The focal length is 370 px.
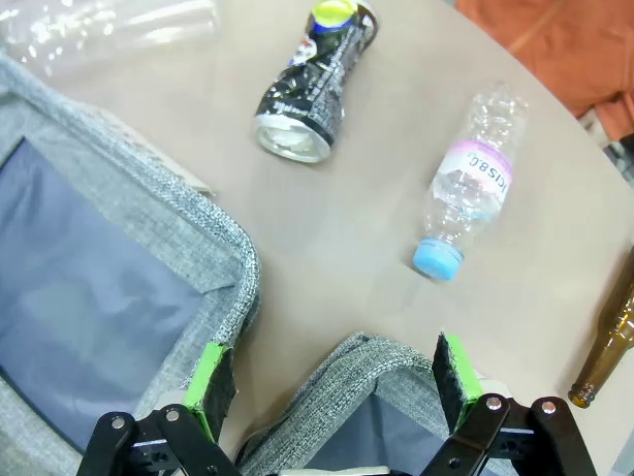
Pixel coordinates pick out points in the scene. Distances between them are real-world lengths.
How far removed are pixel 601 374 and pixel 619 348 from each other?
0.03 metres

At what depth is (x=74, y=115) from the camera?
0.18m

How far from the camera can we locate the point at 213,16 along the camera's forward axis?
286 mm

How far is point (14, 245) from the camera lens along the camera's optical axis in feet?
0.74

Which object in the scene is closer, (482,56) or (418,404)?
(418,404)

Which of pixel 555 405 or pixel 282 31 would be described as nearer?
pixel 555 405

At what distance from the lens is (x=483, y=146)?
0.24 m

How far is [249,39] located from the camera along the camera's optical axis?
0.29 meters

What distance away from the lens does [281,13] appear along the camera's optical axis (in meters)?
0.29

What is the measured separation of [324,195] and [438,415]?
0.18 m

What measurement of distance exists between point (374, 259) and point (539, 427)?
0.637 feet

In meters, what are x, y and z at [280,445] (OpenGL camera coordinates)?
(-0.019, -0.105, -0.169)

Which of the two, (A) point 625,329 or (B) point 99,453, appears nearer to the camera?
(B) point 99,453

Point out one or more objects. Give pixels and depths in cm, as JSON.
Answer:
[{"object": "small blue-capped bottle", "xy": [472, 183], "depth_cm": 23.8}]

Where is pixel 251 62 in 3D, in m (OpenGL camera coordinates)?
(-0.054, 0.145, -0.283)

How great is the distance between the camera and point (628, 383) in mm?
288

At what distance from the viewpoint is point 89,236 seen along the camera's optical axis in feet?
0.78

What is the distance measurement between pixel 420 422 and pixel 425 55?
313 mm
